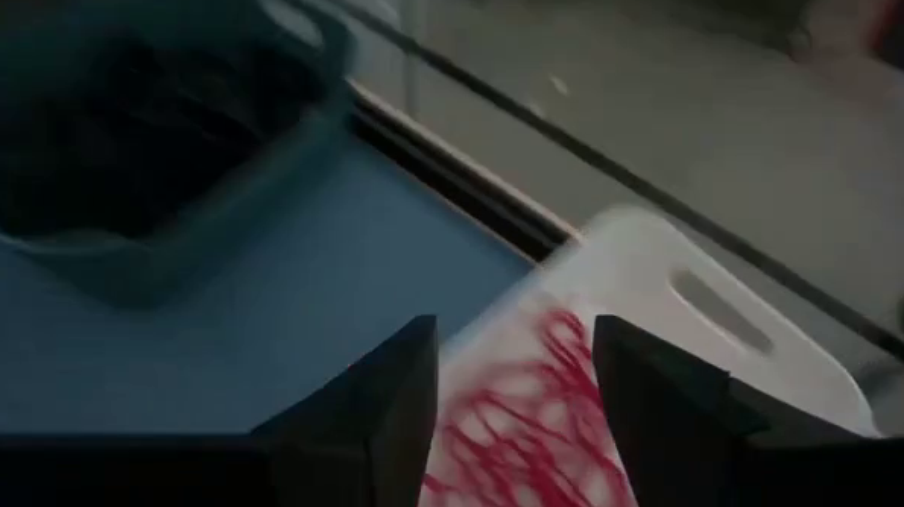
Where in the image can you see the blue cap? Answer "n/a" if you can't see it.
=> n/a
